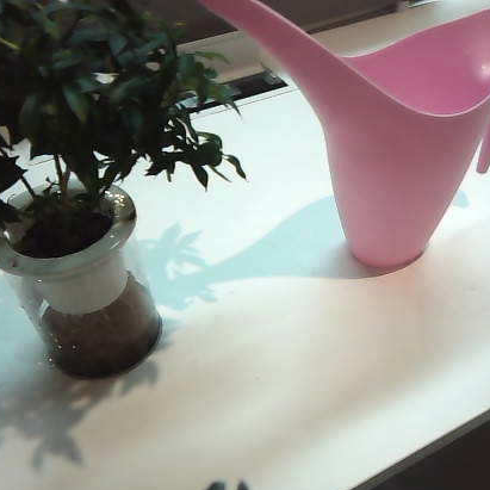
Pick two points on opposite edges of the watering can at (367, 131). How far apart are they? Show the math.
True size: about 20.0 cm
Opposite edges: (363, 263), (371, 52)
Size in the image = sqrt((371 - 363)^2 + (263 - 52)^2) = 211 px
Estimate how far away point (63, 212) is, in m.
0.424
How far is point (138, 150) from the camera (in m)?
0.362
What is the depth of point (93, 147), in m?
0.350
